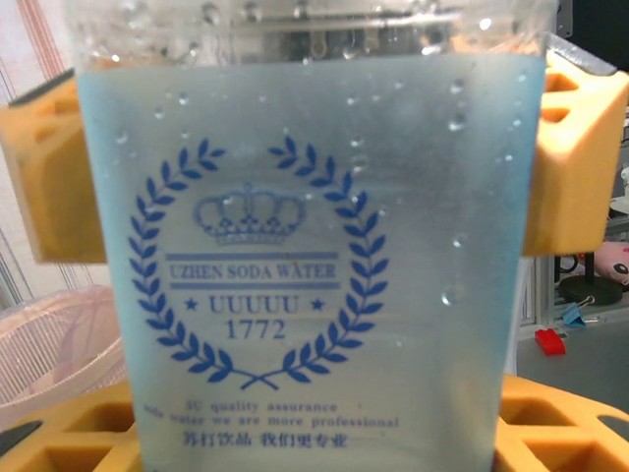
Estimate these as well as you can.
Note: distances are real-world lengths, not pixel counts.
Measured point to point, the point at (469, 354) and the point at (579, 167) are 3.0 centimetres apart.
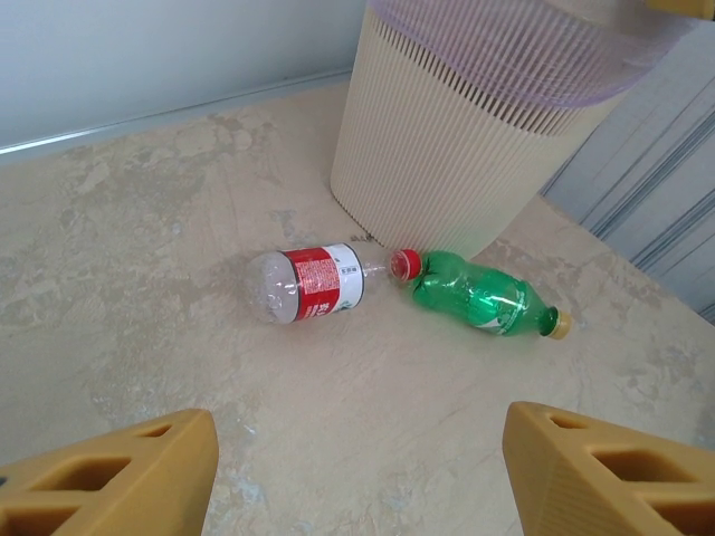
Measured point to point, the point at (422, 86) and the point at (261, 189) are 22.9 centimetres apart.
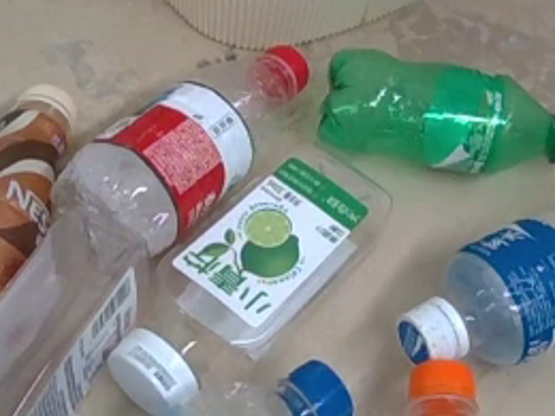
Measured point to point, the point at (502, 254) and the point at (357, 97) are 12.9 centimetres apart.
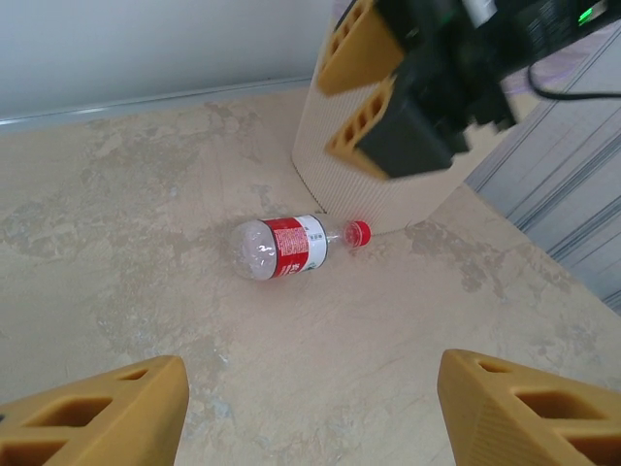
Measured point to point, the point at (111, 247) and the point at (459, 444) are 38.5 centimetres apart.
